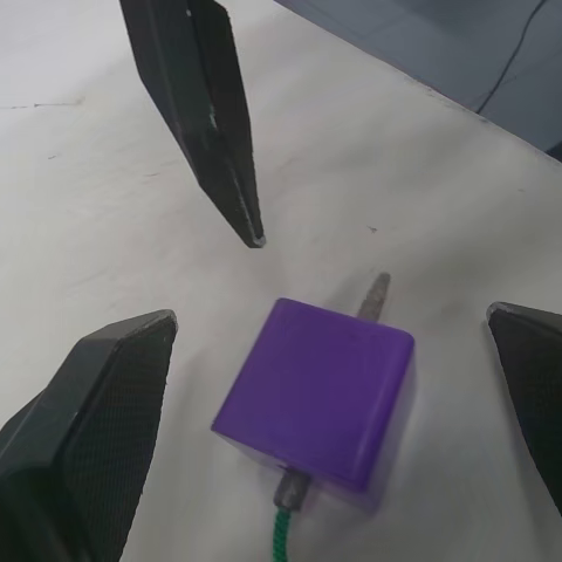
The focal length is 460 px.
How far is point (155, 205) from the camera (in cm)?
16.1
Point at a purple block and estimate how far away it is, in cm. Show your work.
Location: (321, 399)
Edges: (286, 466), (343, 314)
Apparent size = √((343 - 286)² + (466 - 314)²) = 162 px
Real size ≈ 3.0 cm
Depth = focal length × real size / apparent size = 460 × 3.0 / 162 = 8.5 cm
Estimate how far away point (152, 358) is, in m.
0.091
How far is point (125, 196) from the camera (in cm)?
16.8
